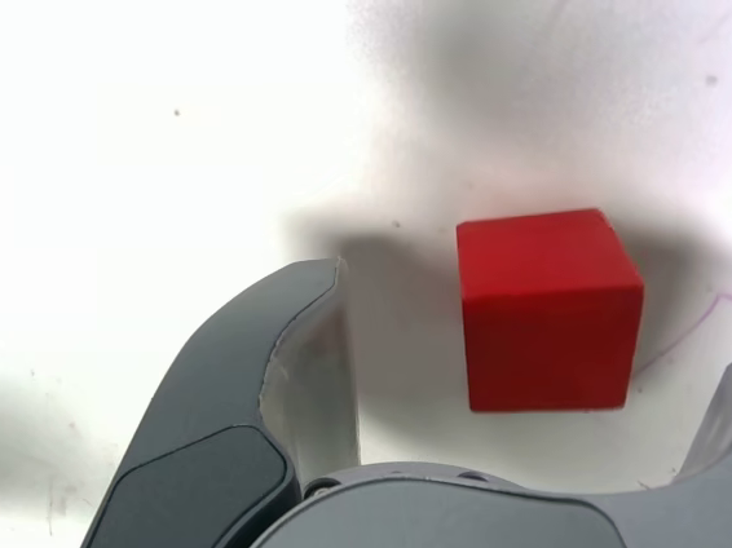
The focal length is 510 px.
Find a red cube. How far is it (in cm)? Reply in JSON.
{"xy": [550, 283], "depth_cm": 11.7}
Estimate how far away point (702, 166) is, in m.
0.130
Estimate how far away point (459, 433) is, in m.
0.204
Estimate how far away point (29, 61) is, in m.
0.142
